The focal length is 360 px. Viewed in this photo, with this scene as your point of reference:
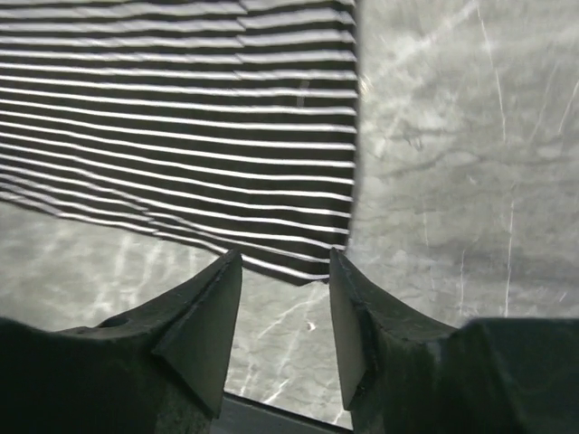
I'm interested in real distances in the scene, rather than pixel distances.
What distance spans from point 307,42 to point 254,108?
0.166ft

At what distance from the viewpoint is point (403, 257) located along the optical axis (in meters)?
0.21

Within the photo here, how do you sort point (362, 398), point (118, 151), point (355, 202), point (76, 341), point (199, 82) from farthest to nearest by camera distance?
point (118, 151) → point (199, 82) → point (355, 202) → point (362, 398) → point (76, 341)

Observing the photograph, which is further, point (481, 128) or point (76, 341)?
point (481, 128)

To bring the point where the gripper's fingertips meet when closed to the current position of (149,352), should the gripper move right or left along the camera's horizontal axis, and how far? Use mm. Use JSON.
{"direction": "left", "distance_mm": 19}

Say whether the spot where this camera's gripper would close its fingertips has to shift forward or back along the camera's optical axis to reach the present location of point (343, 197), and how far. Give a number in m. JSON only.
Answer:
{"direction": "forward", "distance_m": 0.066}

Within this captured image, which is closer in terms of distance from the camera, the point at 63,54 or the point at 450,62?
the point at 450,62

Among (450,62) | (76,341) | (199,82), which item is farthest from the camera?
(199,82)

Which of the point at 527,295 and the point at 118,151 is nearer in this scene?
the point at 527,295

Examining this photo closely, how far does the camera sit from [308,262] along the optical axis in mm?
232

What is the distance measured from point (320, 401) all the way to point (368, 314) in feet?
0.66

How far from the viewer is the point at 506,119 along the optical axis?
177mm

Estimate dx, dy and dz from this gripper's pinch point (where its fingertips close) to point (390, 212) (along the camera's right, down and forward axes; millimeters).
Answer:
(60, -20, 58)

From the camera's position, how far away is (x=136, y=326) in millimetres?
72

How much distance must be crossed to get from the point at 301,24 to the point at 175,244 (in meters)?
0.18

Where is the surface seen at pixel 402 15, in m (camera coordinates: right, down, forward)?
(0.055, -0.104, 0.185)

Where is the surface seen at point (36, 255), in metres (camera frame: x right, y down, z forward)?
(-0.248, 0.038, 0.336)

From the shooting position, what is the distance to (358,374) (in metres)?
0.07

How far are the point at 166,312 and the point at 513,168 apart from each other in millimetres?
177

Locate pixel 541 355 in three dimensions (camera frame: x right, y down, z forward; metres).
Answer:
(0.022, 0.013, 0.032)

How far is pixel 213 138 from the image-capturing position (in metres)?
0.24

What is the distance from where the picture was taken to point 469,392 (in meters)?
0.03

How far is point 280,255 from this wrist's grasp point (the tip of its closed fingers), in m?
0.09

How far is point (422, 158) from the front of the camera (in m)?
0.20

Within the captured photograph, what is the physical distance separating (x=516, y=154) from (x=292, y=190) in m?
0.12

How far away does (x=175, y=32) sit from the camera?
0.23 meters

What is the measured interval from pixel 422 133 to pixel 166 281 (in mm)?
215
